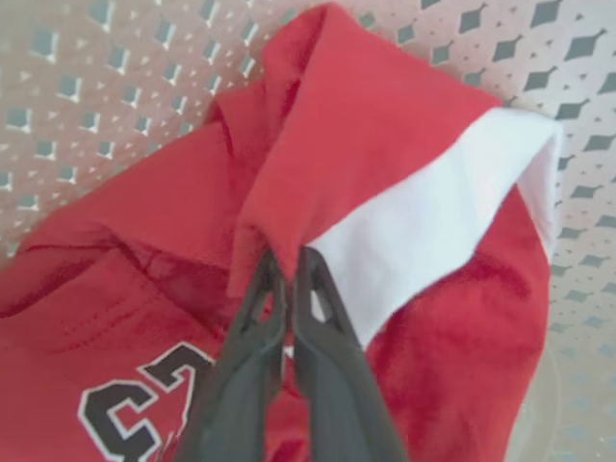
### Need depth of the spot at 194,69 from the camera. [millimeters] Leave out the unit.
140

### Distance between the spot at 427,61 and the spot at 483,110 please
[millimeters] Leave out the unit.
26

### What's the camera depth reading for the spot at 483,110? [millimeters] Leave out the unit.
135

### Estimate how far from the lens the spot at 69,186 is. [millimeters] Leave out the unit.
142

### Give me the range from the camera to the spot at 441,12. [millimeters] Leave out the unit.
133

